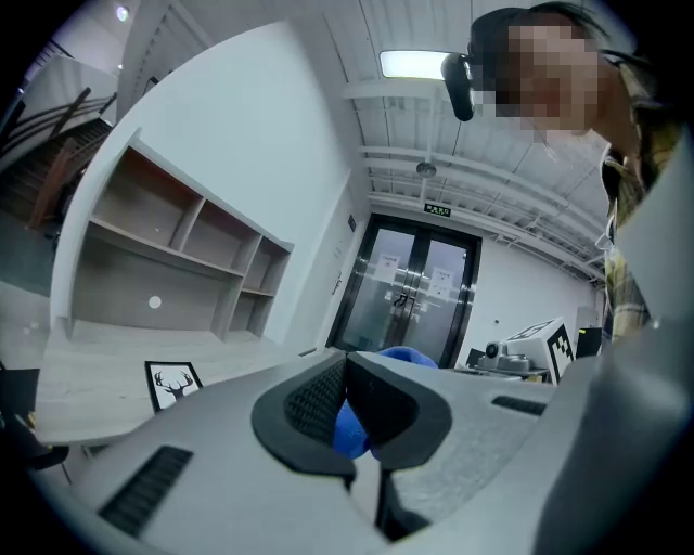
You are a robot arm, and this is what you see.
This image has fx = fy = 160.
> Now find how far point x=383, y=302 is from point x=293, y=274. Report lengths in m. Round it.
My estimate is 1.6 meters.
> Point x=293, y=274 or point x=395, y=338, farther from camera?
Point x=395, y=338 is further away.
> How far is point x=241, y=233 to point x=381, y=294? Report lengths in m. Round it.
Just about 2.1 meters.
